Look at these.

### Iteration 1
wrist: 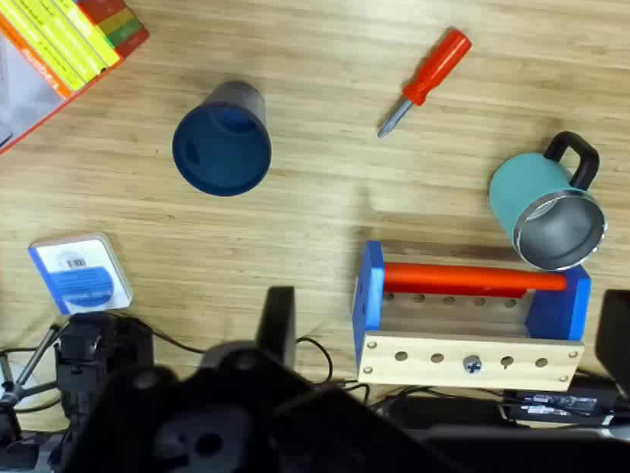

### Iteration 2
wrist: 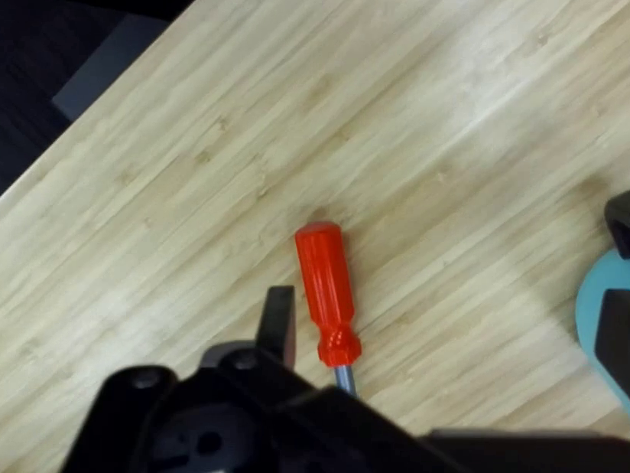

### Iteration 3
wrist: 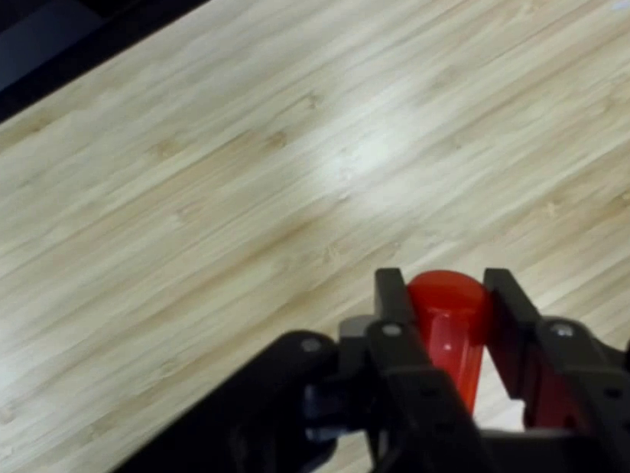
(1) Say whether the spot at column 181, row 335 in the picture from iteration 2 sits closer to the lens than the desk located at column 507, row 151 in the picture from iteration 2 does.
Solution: no
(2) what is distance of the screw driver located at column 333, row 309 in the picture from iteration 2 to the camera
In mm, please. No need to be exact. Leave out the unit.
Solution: 319

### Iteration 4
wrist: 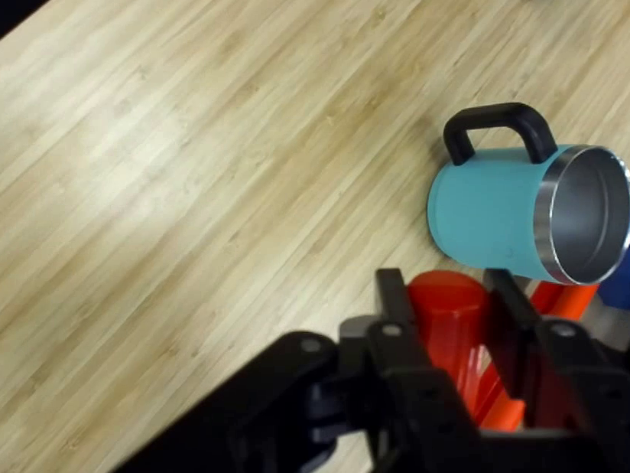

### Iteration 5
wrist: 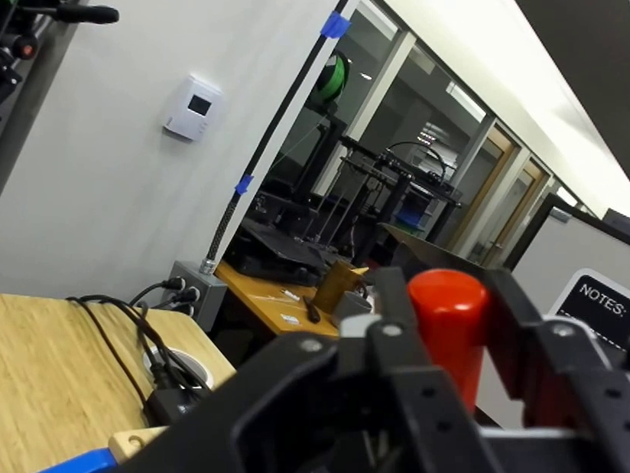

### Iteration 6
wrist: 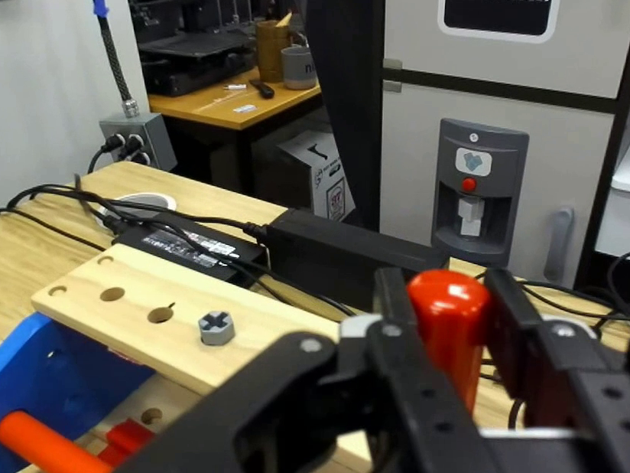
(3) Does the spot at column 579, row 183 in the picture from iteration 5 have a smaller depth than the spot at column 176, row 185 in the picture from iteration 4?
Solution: no
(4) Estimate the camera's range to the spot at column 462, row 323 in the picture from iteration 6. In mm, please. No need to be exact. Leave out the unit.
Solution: 145
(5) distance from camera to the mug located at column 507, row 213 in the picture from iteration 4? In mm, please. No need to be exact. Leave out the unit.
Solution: 372
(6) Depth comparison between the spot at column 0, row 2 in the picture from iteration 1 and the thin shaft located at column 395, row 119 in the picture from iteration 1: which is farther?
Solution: thin shaft located at column 395, row 119 in the picture from iteration 1
